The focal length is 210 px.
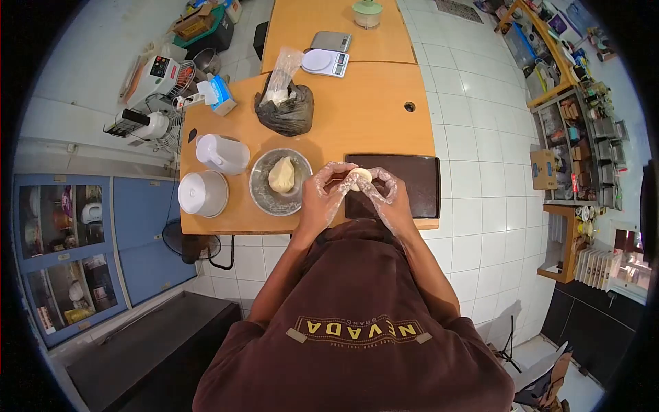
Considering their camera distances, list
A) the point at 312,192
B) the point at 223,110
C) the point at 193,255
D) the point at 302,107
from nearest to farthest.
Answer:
the point at 312,192
the point at 302,107
the point at 223,110
the point at 193,255

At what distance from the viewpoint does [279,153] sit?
73.5 centimetres

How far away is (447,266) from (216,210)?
5.213 ft

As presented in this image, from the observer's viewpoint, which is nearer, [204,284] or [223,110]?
[223,110]

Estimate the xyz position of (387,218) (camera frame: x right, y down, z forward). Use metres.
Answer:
(0.090, 0.007, 0.346)

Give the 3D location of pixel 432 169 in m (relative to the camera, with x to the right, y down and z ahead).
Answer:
(0.385, -0.172, 0.750)

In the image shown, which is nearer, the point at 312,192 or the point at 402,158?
the point at 312,192

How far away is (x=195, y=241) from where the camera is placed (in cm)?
136.0

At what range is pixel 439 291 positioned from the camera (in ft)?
1.207

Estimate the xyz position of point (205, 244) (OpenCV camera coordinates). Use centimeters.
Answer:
(-102.2, 24.6, 145.3)

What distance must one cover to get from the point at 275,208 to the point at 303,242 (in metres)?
0.450

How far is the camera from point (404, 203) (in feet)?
1.175

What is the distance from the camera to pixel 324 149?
0.799m

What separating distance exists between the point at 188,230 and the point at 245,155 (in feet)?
1.575

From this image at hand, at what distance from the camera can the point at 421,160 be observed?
75.8 centimetres

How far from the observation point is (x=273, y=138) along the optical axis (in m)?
0.799

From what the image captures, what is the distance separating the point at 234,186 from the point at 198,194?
16.4cm

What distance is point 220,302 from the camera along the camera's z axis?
155.1 centimetres

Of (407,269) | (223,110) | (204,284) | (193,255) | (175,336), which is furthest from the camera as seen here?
(204,284)

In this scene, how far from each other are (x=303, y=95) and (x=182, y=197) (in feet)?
2.066

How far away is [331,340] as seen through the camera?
21.1 cm

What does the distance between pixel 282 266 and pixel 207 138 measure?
0.566 meters

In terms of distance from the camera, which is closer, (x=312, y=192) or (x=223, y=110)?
(x=312, y=192)
